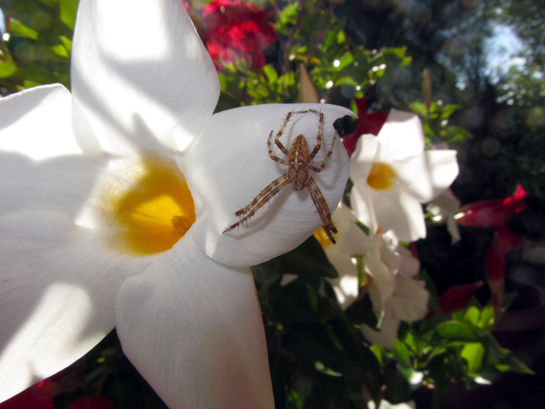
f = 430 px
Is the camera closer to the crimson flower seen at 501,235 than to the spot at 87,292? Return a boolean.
false
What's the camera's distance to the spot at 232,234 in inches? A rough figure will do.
4 inches
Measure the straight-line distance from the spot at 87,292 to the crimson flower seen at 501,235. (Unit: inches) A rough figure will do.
8 inches
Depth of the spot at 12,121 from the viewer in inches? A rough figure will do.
5 inches
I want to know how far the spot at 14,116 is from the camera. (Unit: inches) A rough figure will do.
5 inches
